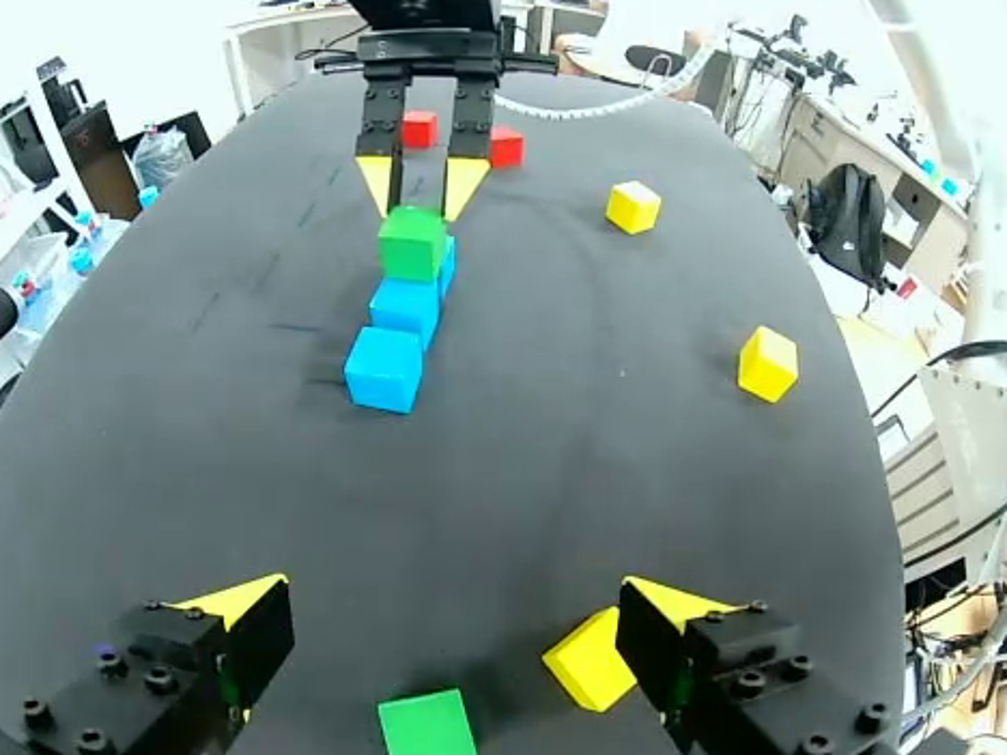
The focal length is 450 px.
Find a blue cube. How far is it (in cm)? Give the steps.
Position in the image: (381, 364)
Endpoints: (375, 408), (391, 330)
Apparent size = √((391 - 375)² + (408 - 330)²) = 80 px
Physical size ≈ 4.0 cm
Depth = focal length · physical size / apparent size = 450 · 4.0 / 80 = 22.5 cm
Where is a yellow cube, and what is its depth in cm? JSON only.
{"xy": [769, 366], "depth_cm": 22.1}
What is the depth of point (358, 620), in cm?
17.9
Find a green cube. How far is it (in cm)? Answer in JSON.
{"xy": [424, 730], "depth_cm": 13.2}
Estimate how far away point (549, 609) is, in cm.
18.2
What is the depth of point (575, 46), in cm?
158.0
